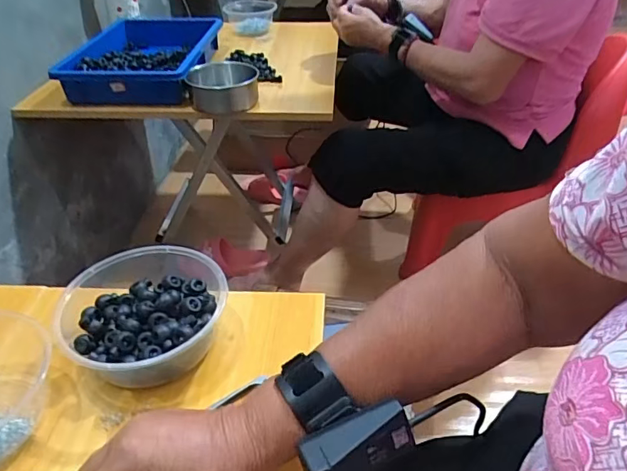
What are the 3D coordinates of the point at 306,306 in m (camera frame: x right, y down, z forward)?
(-0.007, 0.072, 0.501)

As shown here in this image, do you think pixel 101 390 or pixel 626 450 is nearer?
pixel 626 450

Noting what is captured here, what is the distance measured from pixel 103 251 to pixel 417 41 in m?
0.88

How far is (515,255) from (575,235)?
0.05 meters

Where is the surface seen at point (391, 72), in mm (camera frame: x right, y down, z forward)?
(190, -395, 1203)

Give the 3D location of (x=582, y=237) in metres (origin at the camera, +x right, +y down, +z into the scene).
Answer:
(0.142, 0.001, 0.261)

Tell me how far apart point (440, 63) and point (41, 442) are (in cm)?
82.6

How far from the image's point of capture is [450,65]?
2.926 ft

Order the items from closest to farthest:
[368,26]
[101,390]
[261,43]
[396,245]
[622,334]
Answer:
[622,334] → [101,390] → [368,26] → [261,43] → [396,245]

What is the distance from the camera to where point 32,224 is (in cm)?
96.8

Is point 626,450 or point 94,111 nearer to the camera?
point 626,450

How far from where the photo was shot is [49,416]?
0.41 meters

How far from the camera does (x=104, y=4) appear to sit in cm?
110.6

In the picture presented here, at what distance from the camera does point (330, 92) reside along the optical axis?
0.93 m

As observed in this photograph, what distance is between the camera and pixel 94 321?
0.43m

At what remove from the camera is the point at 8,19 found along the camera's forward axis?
2.820 feet

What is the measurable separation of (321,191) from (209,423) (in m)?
0.68

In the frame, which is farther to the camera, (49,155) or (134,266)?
(134,266)

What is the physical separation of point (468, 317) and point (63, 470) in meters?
0.31

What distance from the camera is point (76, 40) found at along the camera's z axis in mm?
1045

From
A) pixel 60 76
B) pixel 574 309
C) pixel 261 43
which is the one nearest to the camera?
pixel 574 309

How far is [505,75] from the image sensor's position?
0.87 meters

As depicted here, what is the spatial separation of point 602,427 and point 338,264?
108.5cm
